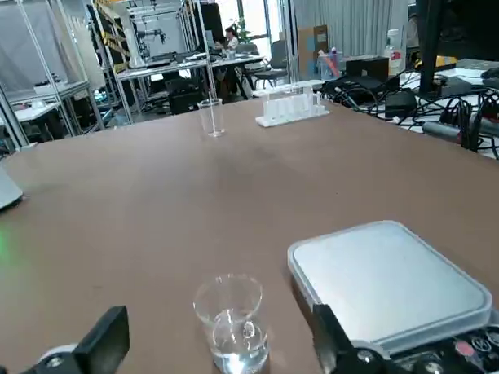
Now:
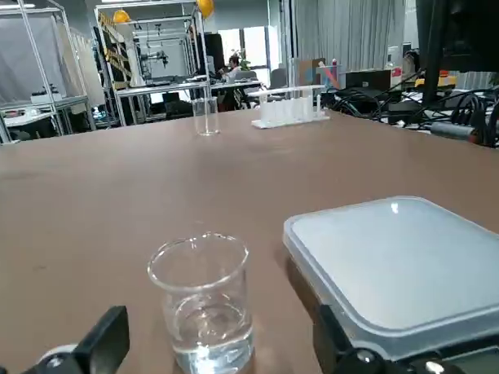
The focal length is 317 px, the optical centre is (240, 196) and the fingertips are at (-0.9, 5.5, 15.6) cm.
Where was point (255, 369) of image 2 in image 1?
[271, 368]
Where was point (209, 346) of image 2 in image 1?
[239, 352]
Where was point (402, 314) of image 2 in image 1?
[373, 330]
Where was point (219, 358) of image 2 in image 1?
[245, 360]
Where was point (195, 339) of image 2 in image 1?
[228, 346]
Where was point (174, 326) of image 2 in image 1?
[213, 337]
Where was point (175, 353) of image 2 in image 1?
[214, 356]
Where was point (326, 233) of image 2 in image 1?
[322, 259]
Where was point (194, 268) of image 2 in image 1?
[222, 298]
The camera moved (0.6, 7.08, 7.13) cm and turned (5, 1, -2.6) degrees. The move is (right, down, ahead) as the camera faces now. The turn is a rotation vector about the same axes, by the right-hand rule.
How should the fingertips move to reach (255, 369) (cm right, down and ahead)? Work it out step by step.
Same point in image 1: (271, 368)
Lens distortion: small
With the camera's turn undone = (271, 368) rotated by (-5, -1, 2.6) degrees = (258, 407)
Shift in y = 407 - 369 = 38 px
Pixels from centre = 407 - 196 = 211 px
Depth = (focal length × move down - pixels from centre × move ahead) / shift = (317 × 7.08 - 211 × 7.13) / 38 = (2244.36 - 1504.43) / 38 = 739.93 / 38 = 19.5 cm
Right of the camera ≈ 0.9 cm
Down from the camera ≈ 10.8 cm
Offset = (right, down, depth) - fingertips = (0.9, 10.8, 19.5) - (-0.9, 5.5, 15.6) = (1.8, 5.3, 3.9) cm
Is that point where the fingertips would close? no
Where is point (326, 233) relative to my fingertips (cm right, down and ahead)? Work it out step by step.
Same point in image 1: (322, 259)
Lens distortion: small
With the camera's turn undone = (322, 259) rotated by (-5, -1, 2.6) degrees = (314, 292)
Shift in y = 292 - 233 = 59 px
Pixels from centre = 292 - 196 = 96 px
Depth = (focal length × move down - pixels from centre × move ahead) / shift = (317 × 7.08 - 96 × 7.13) / 59 = (2244.36 - 684.48) / 59 = 1559.88 / 59 = 26.4 cm
Right of the camera = (x - centre x) × depth / focal length = (326 - 240) × 26.4 / 317 = 7.2 cm
Down from the camera = (y - centre y) × depth / focal length = (233 - 196) × 26.4 / 317 = 3.1 cm
Offset = (right, down, depth) - fingertips = (7.2, 3.1, 26.4) - (-0.9, 5.5, 15.6) = (8.1, -2.4, 10.8) cm
Is that point where the fingertips would close? no
